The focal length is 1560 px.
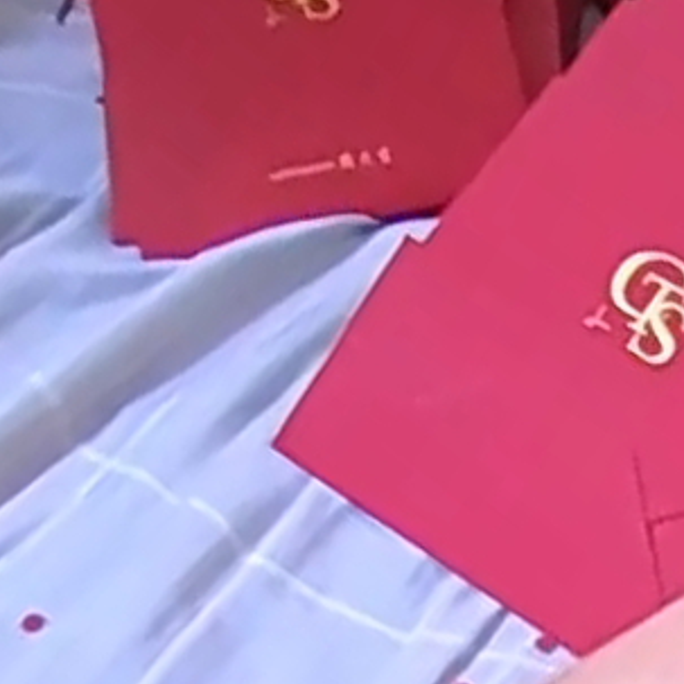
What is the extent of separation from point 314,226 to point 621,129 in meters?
0.11

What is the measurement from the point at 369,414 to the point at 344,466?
0.050 feet

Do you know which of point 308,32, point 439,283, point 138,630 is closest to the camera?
point 138,630

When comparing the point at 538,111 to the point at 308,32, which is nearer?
the point at 538,111

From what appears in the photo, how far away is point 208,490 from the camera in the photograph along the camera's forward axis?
431 millimetres

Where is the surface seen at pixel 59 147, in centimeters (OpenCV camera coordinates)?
(-10.1, -7.0, 56.2)

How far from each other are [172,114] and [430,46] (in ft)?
0.31

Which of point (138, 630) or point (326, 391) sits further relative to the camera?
point (326, 391)

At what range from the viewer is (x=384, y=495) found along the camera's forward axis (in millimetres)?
418

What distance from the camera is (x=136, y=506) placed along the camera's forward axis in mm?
420

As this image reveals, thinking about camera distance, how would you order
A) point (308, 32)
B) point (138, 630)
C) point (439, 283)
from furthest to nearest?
point (308, 32) > point (439, 283) > point (138, 630)

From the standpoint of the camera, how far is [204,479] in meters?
0.43

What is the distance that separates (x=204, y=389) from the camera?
0.46 metres

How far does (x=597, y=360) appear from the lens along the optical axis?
0.41 meters

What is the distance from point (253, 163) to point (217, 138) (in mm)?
14

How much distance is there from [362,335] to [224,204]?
0.10m

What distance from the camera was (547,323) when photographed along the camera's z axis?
1.381 ft

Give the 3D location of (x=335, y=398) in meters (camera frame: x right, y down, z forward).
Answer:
(-0.002, 0.015, 0.435)

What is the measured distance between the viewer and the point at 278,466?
43.4cm

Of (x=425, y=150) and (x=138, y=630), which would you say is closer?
(x=138, y=630)

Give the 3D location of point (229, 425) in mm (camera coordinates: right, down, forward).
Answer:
(-32, 23, 448)

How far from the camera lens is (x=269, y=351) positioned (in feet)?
1.53

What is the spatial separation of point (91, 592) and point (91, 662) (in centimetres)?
2.0
